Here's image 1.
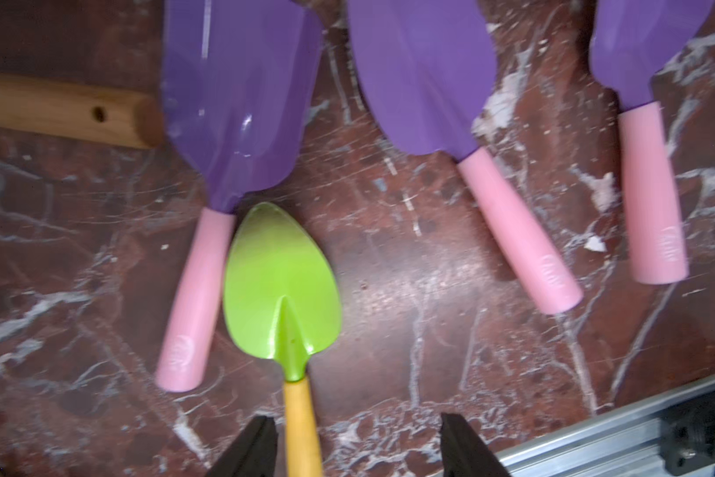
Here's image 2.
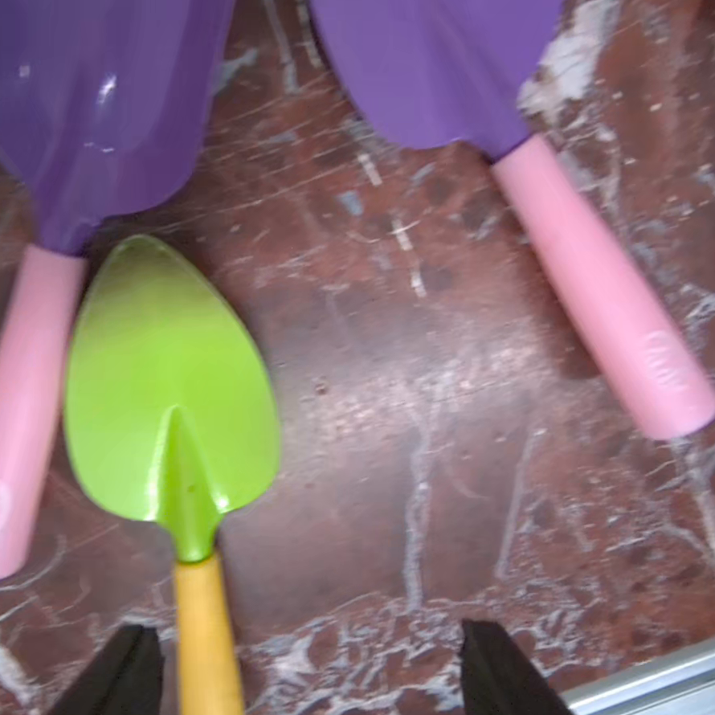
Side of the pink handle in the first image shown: right.
